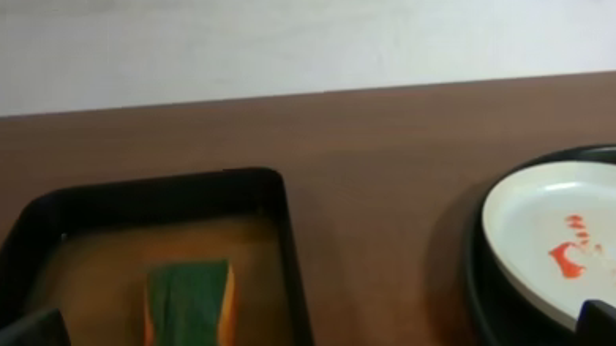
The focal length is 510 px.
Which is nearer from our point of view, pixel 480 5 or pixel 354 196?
pixel 354 196

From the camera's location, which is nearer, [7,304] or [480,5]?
[7,304]

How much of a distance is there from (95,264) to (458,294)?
0.827 ft

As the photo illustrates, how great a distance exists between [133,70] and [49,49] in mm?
89

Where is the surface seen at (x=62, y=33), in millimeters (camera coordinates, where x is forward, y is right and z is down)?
(559, -267, -152)

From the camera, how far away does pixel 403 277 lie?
0.350 meters

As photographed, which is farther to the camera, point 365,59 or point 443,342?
point 365,59

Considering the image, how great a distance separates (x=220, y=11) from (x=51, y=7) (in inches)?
6.94

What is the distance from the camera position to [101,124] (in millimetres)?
576

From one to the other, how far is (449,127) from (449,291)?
0.242 m

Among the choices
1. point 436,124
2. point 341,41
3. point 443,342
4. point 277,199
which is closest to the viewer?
point 443,342

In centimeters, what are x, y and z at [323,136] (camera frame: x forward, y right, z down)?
(52.9, 1.6, -3.8)

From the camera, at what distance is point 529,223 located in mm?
379

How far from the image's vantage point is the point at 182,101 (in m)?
0.615

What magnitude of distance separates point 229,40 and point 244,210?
0.252 metres

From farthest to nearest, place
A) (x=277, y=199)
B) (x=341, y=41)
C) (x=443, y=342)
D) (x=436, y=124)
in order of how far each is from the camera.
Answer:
(x=341, y=41)
(x=436, y=124)
(x=277, y=199)
(x=443, y=342)

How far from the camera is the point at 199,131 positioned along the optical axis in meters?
0.546

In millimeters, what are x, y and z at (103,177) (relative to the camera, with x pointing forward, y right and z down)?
(476, -187, 4)

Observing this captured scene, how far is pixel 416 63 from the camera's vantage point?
0.619 meters

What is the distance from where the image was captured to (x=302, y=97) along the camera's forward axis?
614 millimetres

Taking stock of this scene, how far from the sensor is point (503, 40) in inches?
24.16

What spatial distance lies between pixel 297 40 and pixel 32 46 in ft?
0.955

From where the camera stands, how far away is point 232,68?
59.9cm
